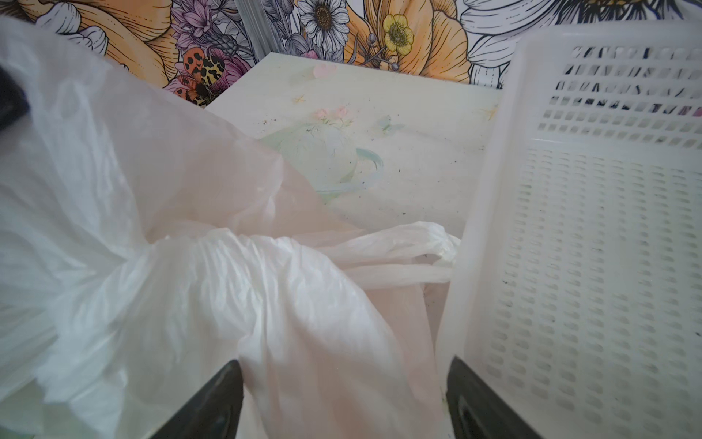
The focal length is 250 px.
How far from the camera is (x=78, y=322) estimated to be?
0.085 metres

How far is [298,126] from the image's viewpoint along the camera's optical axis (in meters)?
0.427

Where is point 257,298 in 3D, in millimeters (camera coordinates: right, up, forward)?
(-34, -24, 97)

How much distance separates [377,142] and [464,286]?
27.5 cm

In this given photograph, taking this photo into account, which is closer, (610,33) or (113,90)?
(113,90)

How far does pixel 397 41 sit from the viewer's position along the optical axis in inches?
17.35

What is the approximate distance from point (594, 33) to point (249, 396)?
37.9cm

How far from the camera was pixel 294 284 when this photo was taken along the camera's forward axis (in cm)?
10.0

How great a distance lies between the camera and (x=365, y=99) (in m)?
0.428

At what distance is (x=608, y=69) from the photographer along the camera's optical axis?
24.0 cm

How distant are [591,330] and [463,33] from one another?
399mm

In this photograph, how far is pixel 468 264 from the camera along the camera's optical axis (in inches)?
5.79

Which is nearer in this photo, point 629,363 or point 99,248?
point 99,248

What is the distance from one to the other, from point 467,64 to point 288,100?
31.9 cm

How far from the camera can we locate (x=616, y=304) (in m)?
0.206

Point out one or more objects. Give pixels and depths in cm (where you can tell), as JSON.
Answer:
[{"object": "white perforated basket", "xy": [494, 191], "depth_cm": 17.0}, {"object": "handle strip", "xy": [432, 236]}, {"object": "knot", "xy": [138, 258]}]

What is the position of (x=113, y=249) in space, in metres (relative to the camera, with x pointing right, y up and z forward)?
(-0.080, -0.005, 0.086)

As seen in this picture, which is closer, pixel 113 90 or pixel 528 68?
pixel 113 90
